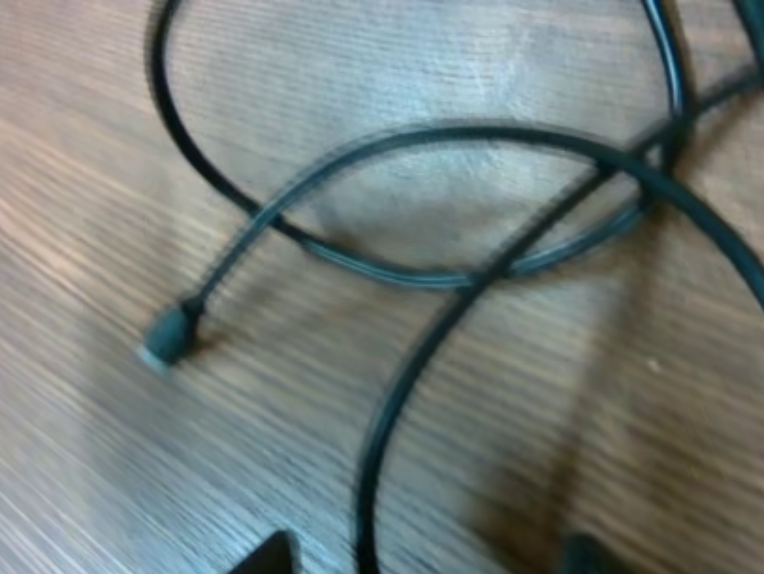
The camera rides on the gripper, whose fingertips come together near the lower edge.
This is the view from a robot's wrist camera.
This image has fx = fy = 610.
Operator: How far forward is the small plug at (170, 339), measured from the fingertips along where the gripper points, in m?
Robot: approx. 0.06 metres
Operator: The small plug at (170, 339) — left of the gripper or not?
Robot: yes
